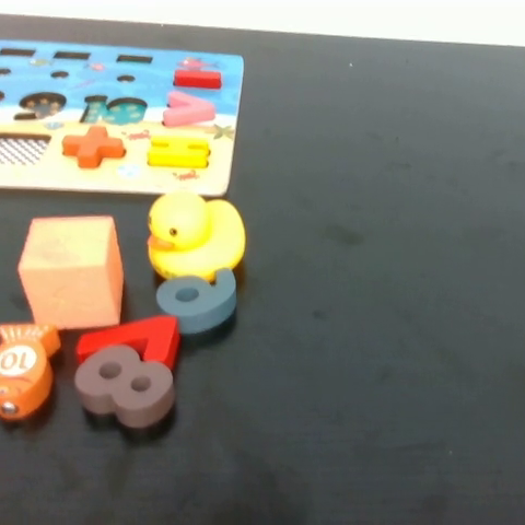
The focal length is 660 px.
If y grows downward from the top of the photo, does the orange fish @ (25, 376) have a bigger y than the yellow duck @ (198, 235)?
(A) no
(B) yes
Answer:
B
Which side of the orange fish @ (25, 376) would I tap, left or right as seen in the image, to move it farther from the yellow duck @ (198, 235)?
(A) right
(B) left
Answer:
A
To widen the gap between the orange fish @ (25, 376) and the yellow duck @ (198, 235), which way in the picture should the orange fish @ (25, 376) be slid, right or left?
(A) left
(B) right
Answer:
A
